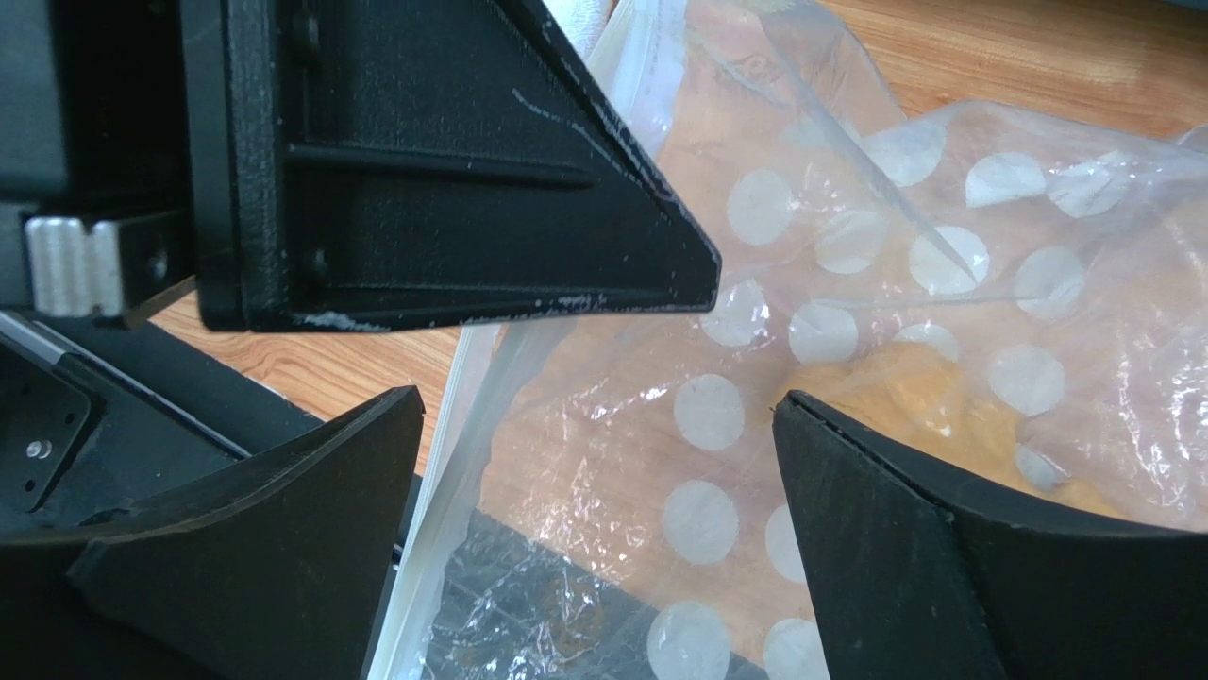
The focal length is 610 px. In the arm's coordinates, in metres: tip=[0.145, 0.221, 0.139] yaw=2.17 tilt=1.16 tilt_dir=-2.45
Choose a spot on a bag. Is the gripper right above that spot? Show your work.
Bag: pixel (850, 282)
Going straight down, the gripper lands at: (661, 451)
Error right in the image: about 0.086 m
Error up in the image: about 0.069 m
Image right, in the arm's axes = (cos(yaw), sin(yaw)) = (cos(2.17), sin(2.17)) = (-0.564, 0.826)
Image up, in the arm's axes = (-sin(yaw), cos(yaw)) = (-0.826, -0.564)
Move = error right * image right + error up * image up = 0.086 * (-0.564, 0.826) + 0.069 * (-0.826, -0.564) = (-0.105, 0.032) m
New position = tip + move = (0.145, 0.221) + (-0.105, 0.032) = (0.040, 0.253) m
Length of the move = sqrt((-0.105)^2 + 0.032^2) = 0.110 m
Lined up (within 0.02 m)? 0.110 >= 0.02, so no
